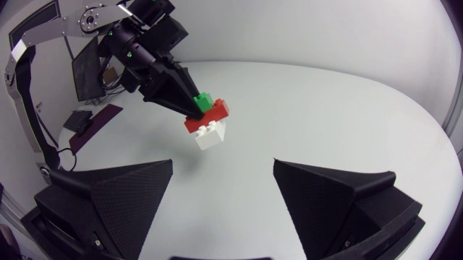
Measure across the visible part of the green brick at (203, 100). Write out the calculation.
Actual size ≈ 2.5 cm
Edges: (199, 93), (208, 109)
Apparent size = sqrt((208 - 199)^2 + (109 - 93)^2) = 18 px
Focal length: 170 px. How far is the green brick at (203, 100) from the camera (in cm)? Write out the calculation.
Distance = focal length * actual size / apparent size = 170 * 2.5 / 18 = 23.6 cm
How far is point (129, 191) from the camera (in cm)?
5.9
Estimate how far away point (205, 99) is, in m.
0.218
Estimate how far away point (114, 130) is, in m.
0.554
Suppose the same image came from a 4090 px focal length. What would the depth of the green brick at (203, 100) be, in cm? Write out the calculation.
Distance = focal length * actual size / apparent size = 4090 * 2.5 / 18 = 568.1 cm
